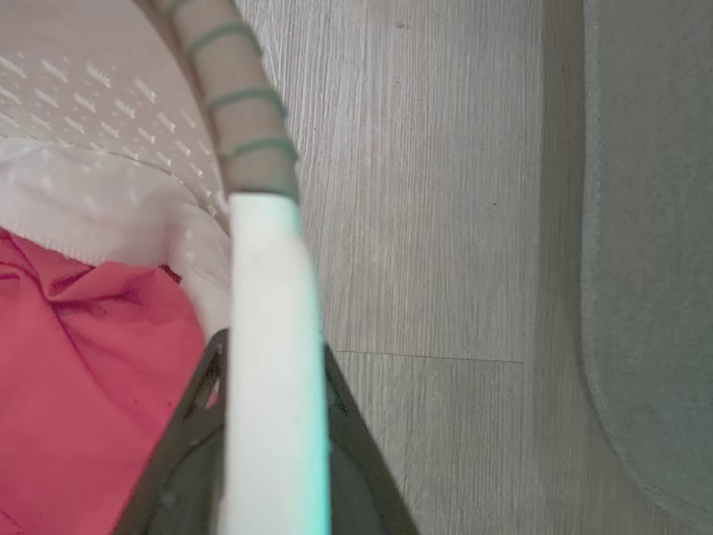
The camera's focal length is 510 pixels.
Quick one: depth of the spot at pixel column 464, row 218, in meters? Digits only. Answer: 0.419
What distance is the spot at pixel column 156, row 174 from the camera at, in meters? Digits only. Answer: 0.163
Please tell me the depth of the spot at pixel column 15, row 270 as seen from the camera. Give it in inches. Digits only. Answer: 6.1
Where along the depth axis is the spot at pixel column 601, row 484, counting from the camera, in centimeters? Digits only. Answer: 39.2
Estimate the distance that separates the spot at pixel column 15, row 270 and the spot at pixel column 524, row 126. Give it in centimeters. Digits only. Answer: 38.4
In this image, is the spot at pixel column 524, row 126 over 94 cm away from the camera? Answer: nope
